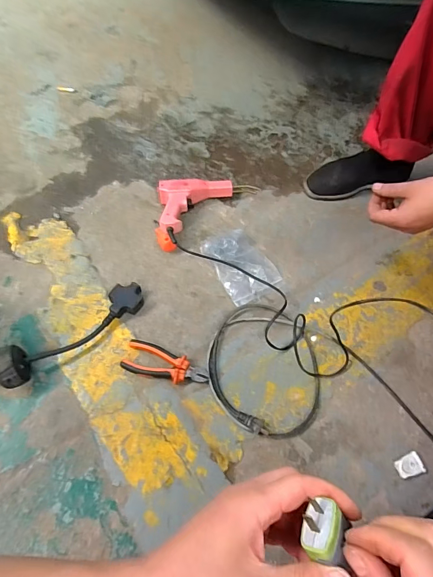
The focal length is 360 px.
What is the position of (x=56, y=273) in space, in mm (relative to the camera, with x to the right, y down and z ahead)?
(-329, -31, 746)

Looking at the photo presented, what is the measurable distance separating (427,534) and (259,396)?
1.334ft

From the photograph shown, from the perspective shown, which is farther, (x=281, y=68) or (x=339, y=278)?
(x=281, y=68)

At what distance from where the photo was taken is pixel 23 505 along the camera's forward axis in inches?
21.51

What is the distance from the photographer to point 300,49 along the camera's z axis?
121.6cm

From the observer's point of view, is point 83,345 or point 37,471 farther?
point 83,345

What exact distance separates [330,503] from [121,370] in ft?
1.53

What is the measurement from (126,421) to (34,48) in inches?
47.49

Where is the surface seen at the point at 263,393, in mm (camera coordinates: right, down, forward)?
(82, 182, 627)

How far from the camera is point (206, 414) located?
60.7cm

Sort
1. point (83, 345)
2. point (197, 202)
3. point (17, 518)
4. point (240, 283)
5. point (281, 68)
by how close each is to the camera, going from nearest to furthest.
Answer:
point (17, 518), point (83, 345), point (240, 283), point (197, 202), point (281, 68)

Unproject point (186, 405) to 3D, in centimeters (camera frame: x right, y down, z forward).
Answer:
(-5.2, 19.8, 61.4)

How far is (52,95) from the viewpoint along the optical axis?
1.05 metres

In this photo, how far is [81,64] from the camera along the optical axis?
110.9 centimetres

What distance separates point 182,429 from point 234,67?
1082 mm

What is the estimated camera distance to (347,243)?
31.36 inches

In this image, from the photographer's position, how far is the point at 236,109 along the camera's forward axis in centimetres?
103.7

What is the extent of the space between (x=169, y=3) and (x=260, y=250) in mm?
1175

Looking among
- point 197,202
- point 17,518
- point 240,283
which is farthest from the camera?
point 197,202

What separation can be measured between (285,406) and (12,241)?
2.165 ft

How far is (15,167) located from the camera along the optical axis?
2.936ft

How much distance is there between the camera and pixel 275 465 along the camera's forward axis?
1.877 feet

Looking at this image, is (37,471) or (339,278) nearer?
(37,471)
